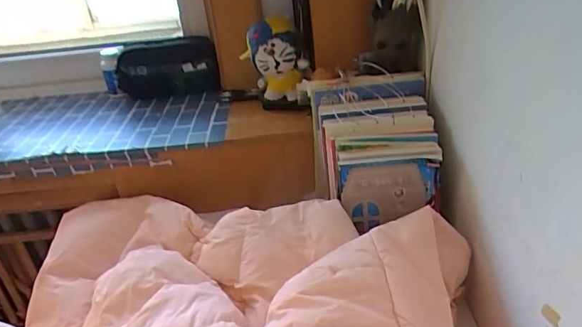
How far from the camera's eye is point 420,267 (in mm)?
569

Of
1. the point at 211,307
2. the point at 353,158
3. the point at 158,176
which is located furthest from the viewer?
the point at 158,176

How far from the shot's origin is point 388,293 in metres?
0.534

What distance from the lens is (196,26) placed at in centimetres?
96.1

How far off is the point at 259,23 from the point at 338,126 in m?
0.247

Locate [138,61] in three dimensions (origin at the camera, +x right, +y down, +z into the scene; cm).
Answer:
(-30.7, -20.5, 95.8)

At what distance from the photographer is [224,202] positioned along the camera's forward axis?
87.3 cm

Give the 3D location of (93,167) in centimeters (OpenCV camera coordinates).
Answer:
(-35.5, 0.7, 85.1)

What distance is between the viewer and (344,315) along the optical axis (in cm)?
50.7

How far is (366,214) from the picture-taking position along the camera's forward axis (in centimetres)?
71.5

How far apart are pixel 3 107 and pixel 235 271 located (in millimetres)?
694

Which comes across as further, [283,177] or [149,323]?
[283,177]

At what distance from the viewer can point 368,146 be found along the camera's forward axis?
702 millimetres

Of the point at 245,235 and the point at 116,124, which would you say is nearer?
the point at 245,235

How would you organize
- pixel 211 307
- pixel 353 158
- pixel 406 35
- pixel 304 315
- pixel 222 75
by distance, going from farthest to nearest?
pixel 222 75 → pixel 406 35 → pixel 353 158 → pixel 211 307 → pixel 304 315

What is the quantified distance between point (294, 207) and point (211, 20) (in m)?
0.432

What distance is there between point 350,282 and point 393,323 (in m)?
0.066

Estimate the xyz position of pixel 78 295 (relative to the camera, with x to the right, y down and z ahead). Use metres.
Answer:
(-0.324, 0.201, 0.717)

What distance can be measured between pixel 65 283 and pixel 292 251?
36.7cm

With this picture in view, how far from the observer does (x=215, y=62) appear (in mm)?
974

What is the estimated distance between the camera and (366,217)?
0.717 meters

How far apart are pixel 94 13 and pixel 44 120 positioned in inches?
42.06

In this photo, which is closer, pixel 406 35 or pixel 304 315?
pixel 304 315
